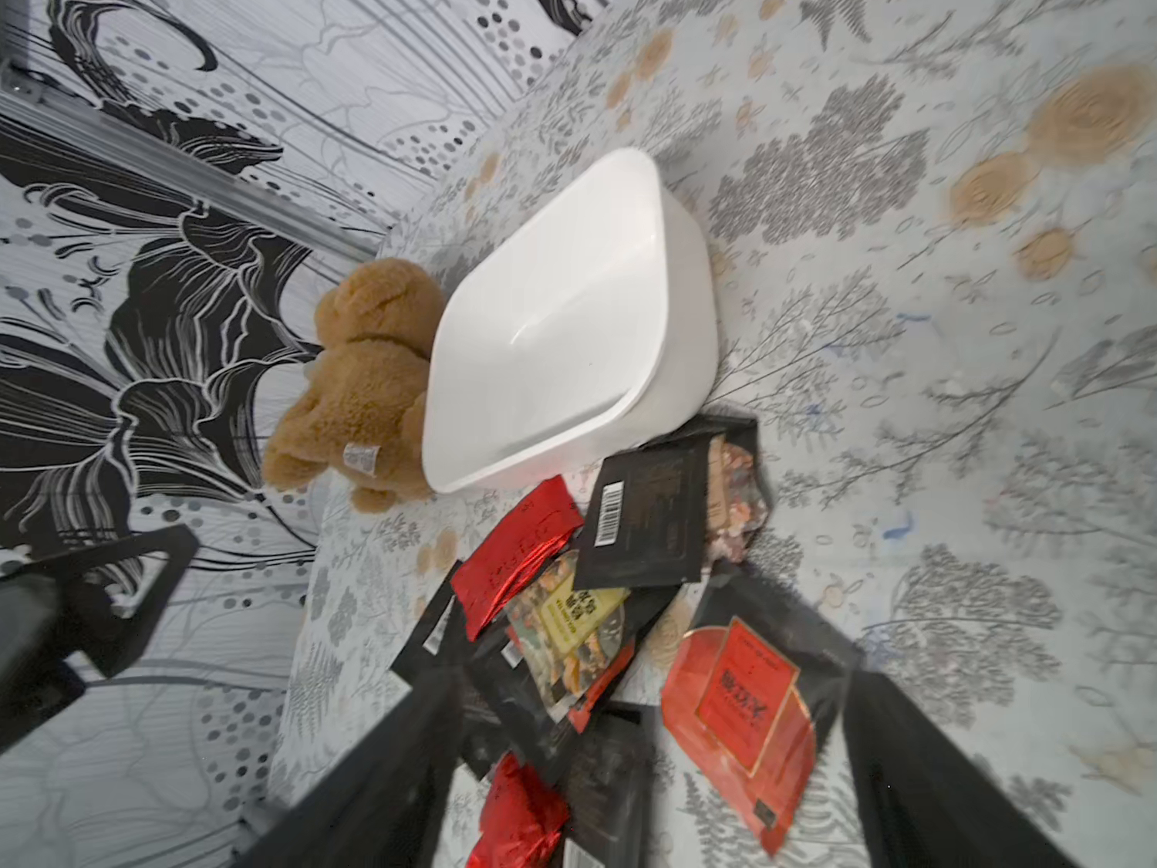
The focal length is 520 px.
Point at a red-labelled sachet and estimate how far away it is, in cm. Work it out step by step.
Location: (539, 525)
Edge pixels: (462, 606), (570, 494)
Apparent size = √((570 - 462)² + (606 - 494)²) = 156 px
Physical size ≈ 10.3 cm
Distance from the camera = focal length · physical size / apparent size = 520 · 10.3 / 156 = 34.3 cm
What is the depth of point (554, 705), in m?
0.277
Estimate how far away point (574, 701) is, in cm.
27.2
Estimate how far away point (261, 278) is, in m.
0.762
